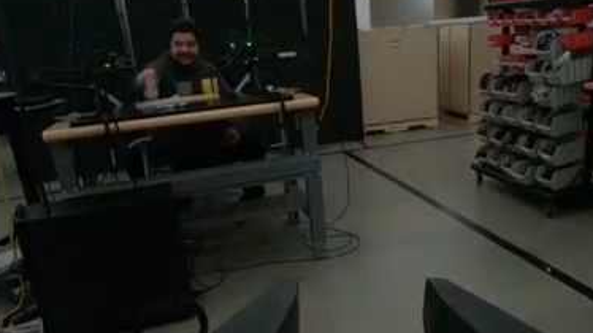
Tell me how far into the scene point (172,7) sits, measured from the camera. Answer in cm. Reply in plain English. From where the picture was taken, point (172,7) is about 474 centimetres away.
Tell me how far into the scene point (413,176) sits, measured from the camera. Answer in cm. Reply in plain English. From where the picture was taken, point (413,176) is about 435 centimetres away.
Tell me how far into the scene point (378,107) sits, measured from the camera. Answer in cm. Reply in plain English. From where the picture was taken, point (378,107) is about 570 centimetres away.
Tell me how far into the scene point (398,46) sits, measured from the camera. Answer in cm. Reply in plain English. From where the picture was taken, point (398,46) is about 567 centimetres away.
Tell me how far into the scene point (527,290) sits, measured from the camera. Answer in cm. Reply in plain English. From where the picture was taken, point (527,290) is about 241 centimetres away.
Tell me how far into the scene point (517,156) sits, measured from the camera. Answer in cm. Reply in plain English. From where the picture was taken, point (517,156) is about 379 centimetres away.
